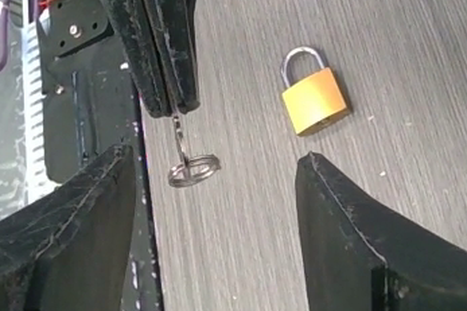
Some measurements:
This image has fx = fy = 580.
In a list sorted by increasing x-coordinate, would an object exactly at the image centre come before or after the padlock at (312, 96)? before
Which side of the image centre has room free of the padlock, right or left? left
